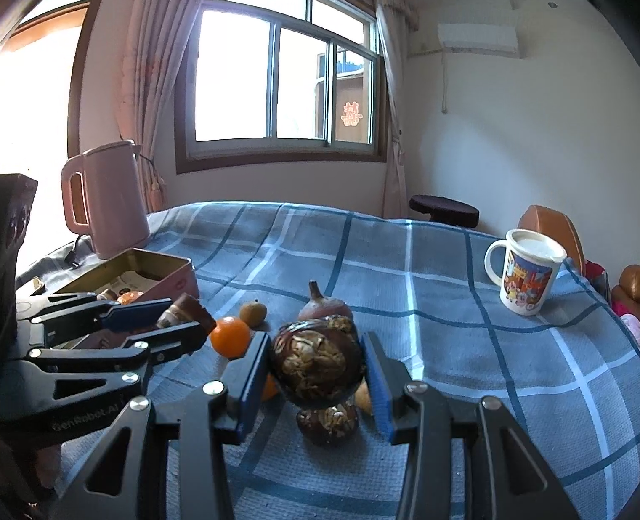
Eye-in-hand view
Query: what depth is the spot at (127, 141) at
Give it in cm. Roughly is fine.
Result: Somewhere near 36 cm.
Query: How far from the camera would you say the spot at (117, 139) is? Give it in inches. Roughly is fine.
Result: Estimated at 30 in.
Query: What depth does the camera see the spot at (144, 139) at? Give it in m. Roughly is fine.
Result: 0.81 m or so.
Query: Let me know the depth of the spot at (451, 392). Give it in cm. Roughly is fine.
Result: Estimated at 17 cm.
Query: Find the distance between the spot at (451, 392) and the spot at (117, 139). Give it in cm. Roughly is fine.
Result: Approximately 133 cm.
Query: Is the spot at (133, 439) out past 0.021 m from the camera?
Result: yes
